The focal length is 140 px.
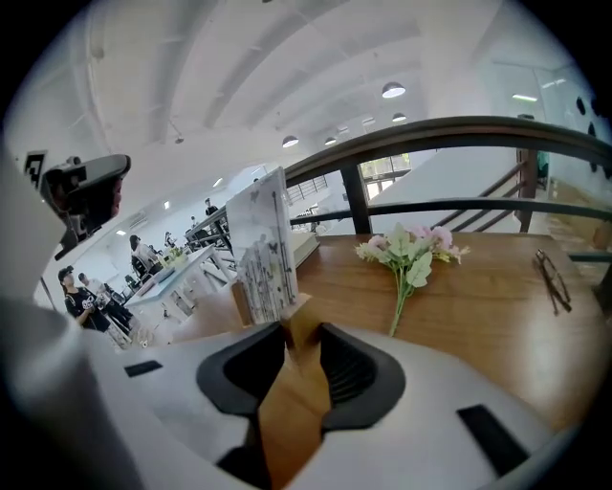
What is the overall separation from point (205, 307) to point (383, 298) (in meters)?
0.533

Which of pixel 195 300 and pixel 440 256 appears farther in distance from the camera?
pixel 195 300

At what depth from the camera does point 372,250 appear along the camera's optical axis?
295 millimetres

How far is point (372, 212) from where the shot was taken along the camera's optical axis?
1.514 feet

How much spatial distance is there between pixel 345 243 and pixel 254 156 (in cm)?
541.6

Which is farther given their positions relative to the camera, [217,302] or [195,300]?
[195,300]

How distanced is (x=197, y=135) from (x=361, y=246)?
5359 mm

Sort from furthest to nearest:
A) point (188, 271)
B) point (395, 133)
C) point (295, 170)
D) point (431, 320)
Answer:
point (188, 271) → point (295, 170) → point (395, 133) → point (431, 320)

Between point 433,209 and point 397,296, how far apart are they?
1.052 feet

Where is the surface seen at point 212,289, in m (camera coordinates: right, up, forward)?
(-1.571, -0.679, 2.141)

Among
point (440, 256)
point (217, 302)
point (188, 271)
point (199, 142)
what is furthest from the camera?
point (199, 142)

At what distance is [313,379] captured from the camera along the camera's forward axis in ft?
0.510

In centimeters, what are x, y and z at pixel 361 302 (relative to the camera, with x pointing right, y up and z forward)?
(9.9, -9.5, 23.8)

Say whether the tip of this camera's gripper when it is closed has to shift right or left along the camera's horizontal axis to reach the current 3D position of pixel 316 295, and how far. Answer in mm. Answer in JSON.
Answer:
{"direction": "right", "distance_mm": 30}

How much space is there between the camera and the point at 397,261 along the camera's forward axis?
0.244m

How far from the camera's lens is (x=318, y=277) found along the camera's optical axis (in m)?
0.350

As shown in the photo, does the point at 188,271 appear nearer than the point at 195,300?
Yes

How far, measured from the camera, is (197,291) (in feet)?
7.419

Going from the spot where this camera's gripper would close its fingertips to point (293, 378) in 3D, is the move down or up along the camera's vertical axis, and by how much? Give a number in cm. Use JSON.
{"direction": "down", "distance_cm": 13.2}

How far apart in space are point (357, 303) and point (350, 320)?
3.5 centimetres

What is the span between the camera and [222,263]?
1413 millimetres

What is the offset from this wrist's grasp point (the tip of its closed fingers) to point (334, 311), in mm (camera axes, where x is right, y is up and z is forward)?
(58, -60, 140)

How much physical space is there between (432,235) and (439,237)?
0.014 metres

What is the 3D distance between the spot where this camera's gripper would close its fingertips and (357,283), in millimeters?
208

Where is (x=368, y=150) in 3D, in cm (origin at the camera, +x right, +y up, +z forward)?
(17.9, 28.1, 34.8)

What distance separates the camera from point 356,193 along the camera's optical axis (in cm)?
45.4

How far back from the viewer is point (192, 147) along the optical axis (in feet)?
9.898
